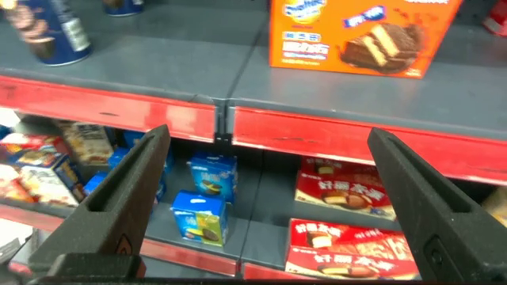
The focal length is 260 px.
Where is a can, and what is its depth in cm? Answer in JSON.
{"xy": [44, 20], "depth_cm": 29.4}
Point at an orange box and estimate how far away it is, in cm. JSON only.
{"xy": [365, 36], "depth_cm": 28.9}
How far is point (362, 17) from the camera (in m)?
0.274
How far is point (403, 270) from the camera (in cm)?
47.3
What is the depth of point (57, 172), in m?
0.550
